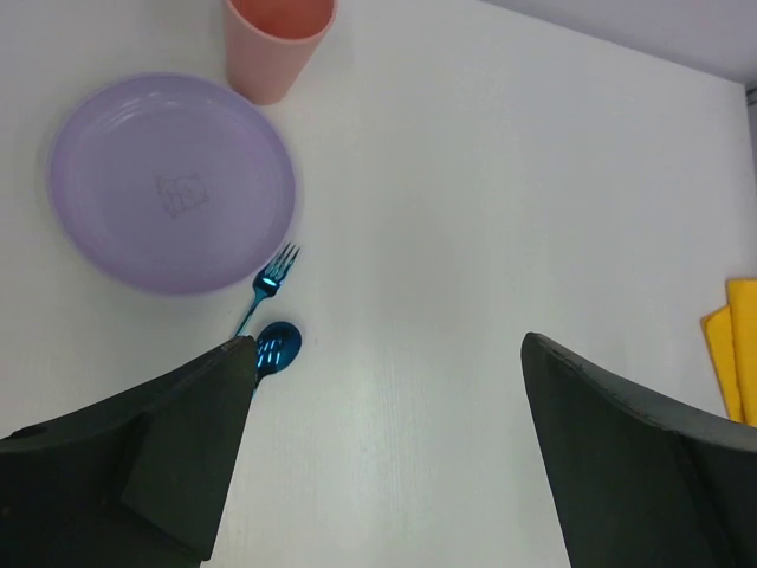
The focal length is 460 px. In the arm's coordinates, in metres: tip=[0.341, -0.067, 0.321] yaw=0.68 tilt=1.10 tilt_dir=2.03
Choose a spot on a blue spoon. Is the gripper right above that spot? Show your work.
Blue spoon: at (279, 342)
Going straight down, the gripper lands at: (261, 360)
Gap right in the picture ≈ 0.013 m
Gap up in the picture ≈ 0.016 m
Picture right, in the arm's axes = (cos(yaw), sin(yaw)) = (cos(0.68), sin(0.68)) = (0.778, 0.629)
Picture up, in the arm's axes = (-sin(yaw), cos(yaw)) = (-0.629, 0.778)
Move = gap right · picture right + gap up · picture up = 0.013 · (0.778, 0.629) + 0.016 · (-0.629, 0.778) = (0.000, 0.021) m
New position = tip + move = (0.341, -0.067) + (0.000, 0.021) = (0.341, -0.046) m
Length of the move = √(0.000² + 0.021²) = 0.021 m
Lined up (within 0.02 m)? 0.021 ≥ 0.02, so no
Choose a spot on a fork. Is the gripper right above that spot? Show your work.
Fork: at (269, 278)
Going straight down, the gripper lands at: (261, 360)
Gap right in the picture ≈ 0.003 m
Gap up in the picture ≈ 0.076 m
Picture right, in the arm's axes = (cos(yaw), sin(yaw)) = (cos(0.68), sin(0.68)) = (0.778, 0.629)
Picture up, in the arm's axes = (-sin(yaw), cos(yaw)) = (-0.629, 0.778)
Move = gap right · picture right + gap up · picture up = 0.003 · (0.778, 0.629) + 0.076 · (-0.629, 0.778) = (-0.045, 0.061) m
New position = tip + move = (0.341, -0.067) + (-0.045, 0.061) = (0.296, -0.006) m
Length of the move = √((-0.045)² + 0.061²) = 0.076 m
Lined up (within 0.02 m)? 0.076 ≥ 0.02, so no
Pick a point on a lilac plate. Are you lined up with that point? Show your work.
Lilac plate: at (174, 188)
Going straight down, the gripper lands at: (261, 360)
Gap right in the picture ≈ -0.086 m
Gap up in the picture ≈ 0.150 m
Picture right, in the arm's axes = (cos(yaw), sin(yaw)) = (cos(0.68), sin(0.68)) = (0.778, 0.629)
Picture up, in the arm's axes = (-sin(yaw), cos(yaw)) = (-0.629, 0.778)
Move = gap right · picture right + gap up · picture up = -0.086 · (0.778, 0.629) + 0.150 · (-0.629, 0.778) = (-0.161, 0.063) m
New position = tip + move = (0.341, -0.067) + (-0.161, 0.063) = (0.180, -0.004) m
Length of the move = √((-0.161)² + 0.063²) = 0.173 m
Lined up (within 0.02 m)? 0.173 ≥ 0.02, so no
